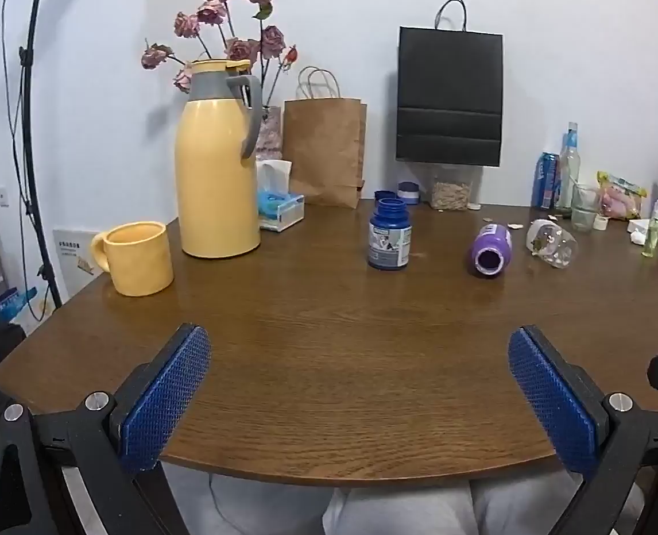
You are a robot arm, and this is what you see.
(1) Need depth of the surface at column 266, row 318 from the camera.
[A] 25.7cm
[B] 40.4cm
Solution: [B]
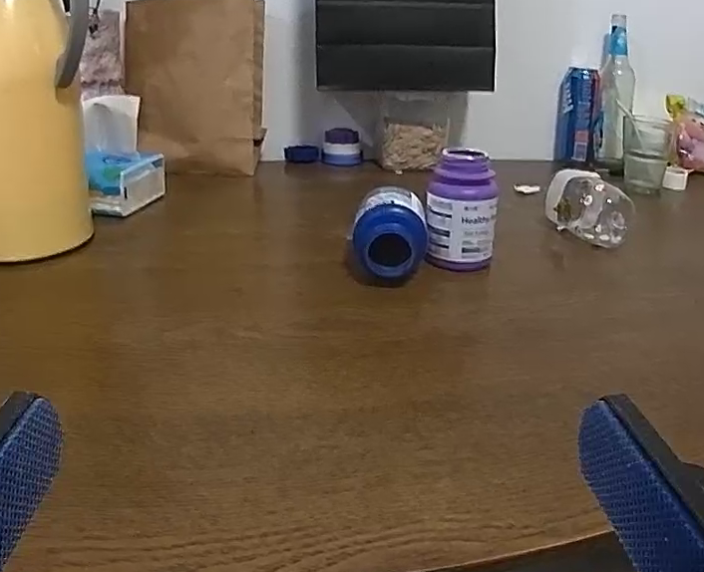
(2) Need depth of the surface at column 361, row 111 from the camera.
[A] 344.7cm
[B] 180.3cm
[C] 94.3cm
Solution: [C]
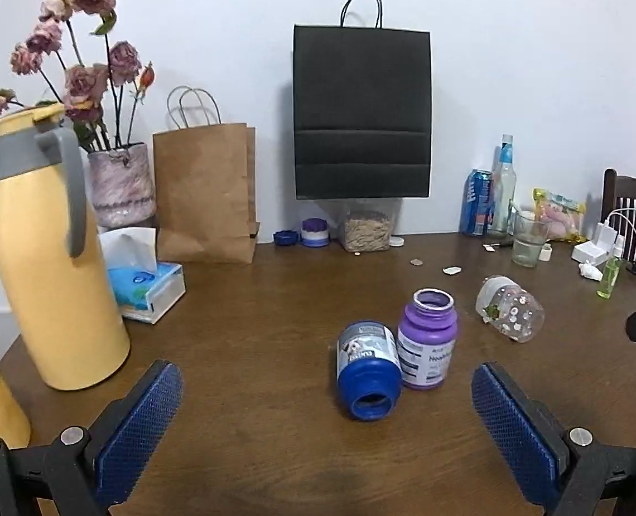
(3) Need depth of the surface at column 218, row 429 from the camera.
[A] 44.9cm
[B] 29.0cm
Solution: [B]
